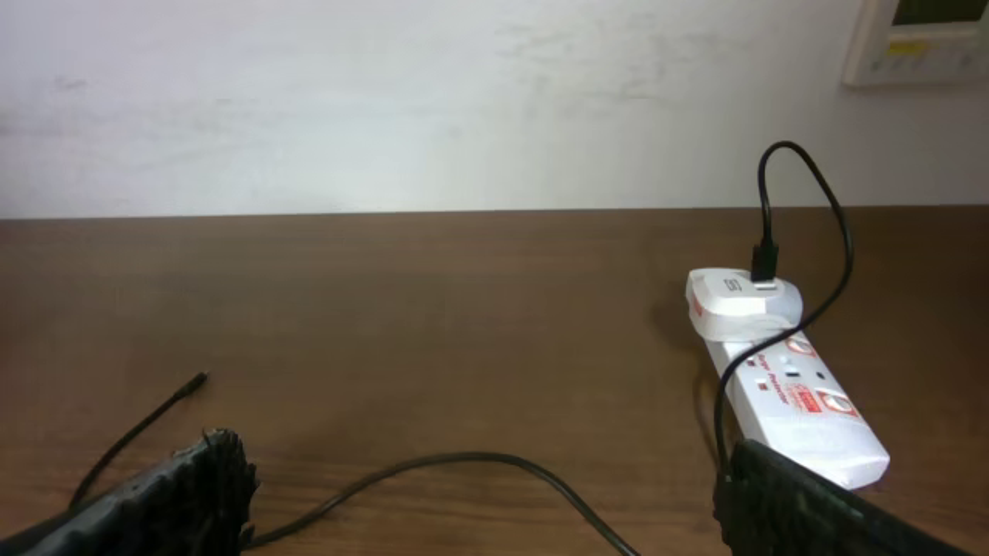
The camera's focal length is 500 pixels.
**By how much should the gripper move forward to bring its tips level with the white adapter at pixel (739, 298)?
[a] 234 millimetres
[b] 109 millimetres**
a

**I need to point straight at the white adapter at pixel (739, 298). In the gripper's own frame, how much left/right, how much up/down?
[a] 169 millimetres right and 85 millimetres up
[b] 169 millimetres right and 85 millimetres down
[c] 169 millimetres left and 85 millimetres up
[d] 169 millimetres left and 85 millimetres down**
b

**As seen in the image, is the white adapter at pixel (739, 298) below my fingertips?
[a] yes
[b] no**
b

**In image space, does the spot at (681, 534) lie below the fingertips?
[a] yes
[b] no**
a

